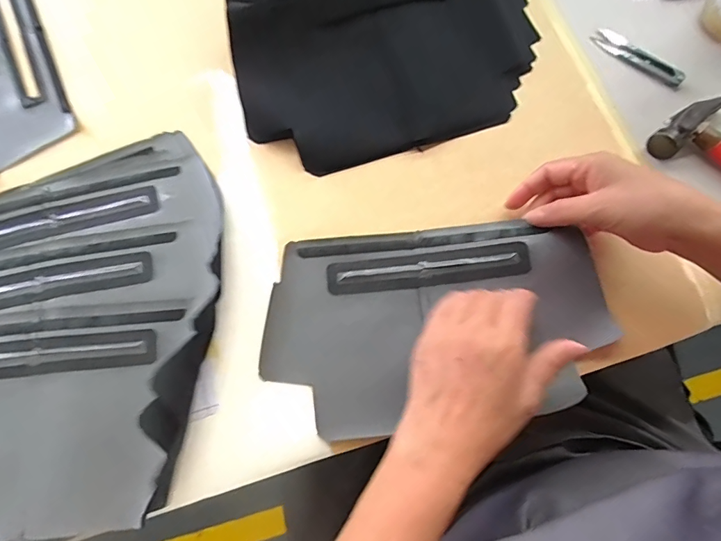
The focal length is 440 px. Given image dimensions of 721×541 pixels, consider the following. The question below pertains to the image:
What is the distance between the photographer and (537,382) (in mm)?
305

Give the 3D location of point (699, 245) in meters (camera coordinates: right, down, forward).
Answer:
(0.250, -0.019, 0.323)

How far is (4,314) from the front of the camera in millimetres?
365

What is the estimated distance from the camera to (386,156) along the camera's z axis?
43.8 centimetres

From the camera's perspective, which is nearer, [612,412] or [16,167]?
[16,167]

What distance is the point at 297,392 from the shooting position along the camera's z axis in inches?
14.31

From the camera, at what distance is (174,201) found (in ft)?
1.33

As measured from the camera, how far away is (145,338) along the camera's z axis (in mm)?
365

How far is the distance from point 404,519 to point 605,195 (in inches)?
10.97

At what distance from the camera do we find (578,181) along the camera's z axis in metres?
0.37

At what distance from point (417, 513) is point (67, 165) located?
42.9cm

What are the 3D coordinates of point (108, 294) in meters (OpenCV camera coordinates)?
(-0.215, 0.020, 0.372)

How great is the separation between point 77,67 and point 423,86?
0.36 m

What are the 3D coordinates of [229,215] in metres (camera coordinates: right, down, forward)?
(-0.122, -0.051, 0.409)

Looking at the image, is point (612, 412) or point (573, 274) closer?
point (573, 274)

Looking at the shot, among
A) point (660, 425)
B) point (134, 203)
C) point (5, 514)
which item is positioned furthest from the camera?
point (660, 425)

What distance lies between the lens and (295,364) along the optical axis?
1.224 feet

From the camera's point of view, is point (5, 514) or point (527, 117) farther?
point (527, 117)

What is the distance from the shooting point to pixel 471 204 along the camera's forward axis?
0.42 meters

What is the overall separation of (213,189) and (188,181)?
1.08 inches

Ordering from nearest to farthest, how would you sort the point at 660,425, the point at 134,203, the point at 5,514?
the point at 5,514 < the point at 134,203 < the point at 660,425

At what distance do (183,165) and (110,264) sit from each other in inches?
4.52

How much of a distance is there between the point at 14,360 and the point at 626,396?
0.59 meters
